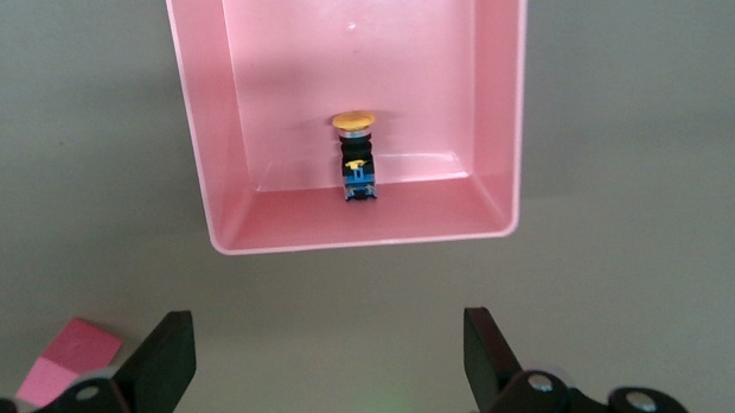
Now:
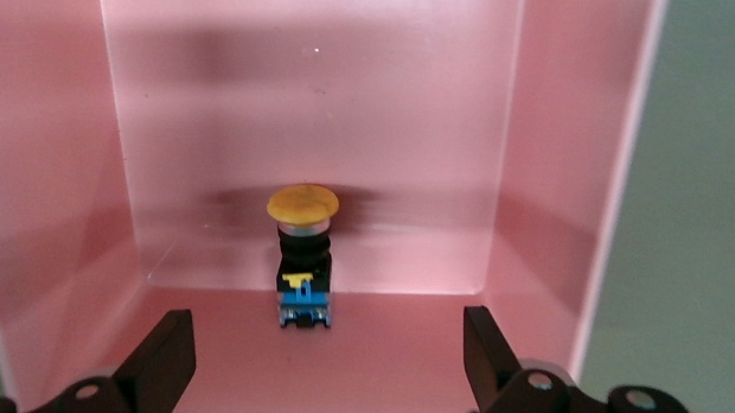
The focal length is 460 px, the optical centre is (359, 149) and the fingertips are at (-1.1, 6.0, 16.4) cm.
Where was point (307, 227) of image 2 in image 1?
[358, 131]
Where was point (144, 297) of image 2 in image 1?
[256, 197]
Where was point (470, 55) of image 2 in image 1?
[446, 20]
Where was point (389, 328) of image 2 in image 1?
[413, 197]
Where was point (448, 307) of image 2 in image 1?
[449, 185]
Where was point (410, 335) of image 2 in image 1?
[426, 199]
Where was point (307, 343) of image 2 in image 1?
[363, 207]
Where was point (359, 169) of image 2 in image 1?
[385, 99]
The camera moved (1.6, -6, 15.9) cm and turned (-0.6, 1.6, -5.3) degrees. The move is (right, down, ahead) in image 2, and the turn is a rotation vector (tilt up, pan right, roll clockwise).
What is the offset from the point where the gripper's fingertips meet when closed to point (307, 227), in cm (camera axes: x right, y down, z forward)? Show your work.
Match in image 1: (358, 131)
Lens distortion: small
Corrected for the turn = (358, 131) rotated by (0.6, -1.6, 5.3) degrees = (347, 126)
Shift in y = 126 − 227 = -101 px
Pixels from centre = 126 − 149 = -23 px
Depth = (focal length × move down − pixels from centre × move ahead) / shift = (460 × (-6) − (-23) × 15.9) / (-101) = (-2760 − (-365.7)) / (-101) = -2394.3 / (-101) = 23.7 cm
Right of the camera = (x − centre x) × depth / focal length = (307 − 359) × 23.7 / 460 = -2.7 cm
Down from the camera = (y − centre y) × depth / focal length = (227 − 149) × 23.7 / 460 = 4.0 cm
Offset = (right, down, depth) − fingertips = (-2.7, 4.0, 23.7) − (-1.1, 6.0, 16.4) = (-1.6, -2.0, 7.3) cm
Is that point where the fingertips would close? no
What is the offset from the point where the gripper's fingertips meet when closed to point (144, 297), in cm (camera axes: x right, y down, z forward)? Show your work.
Match in image 1: (256, 197)
Lens distortion: small
Corrected for the turn = (256, 197) rotated by (0.6, -1.6, 5.3) degrees = (239, 182)
Shift in y = 182 − 297 = -115 px
Pixels from centre = 182 − 149 = 33 px
Depth = (focal length × move down − pixels from centre × move ahead) / shift = (460 × (-6) − 33 × 15.9) / (-115) = (-2760 − 524.7) / (-115) = -3284.7 / (-115) = 28.6 cm
Right of the camera ≈ -13.5 cm
Down from the camera ≈ 9.3 cm
Offset = (right, down, depth) − fingertips = (-13.5, 9.3, 28.6) − (-1.1, 6.0, 16.4) = (-12.4, 3.3, 12.2) cm
Is that point where the fingertips would close? no
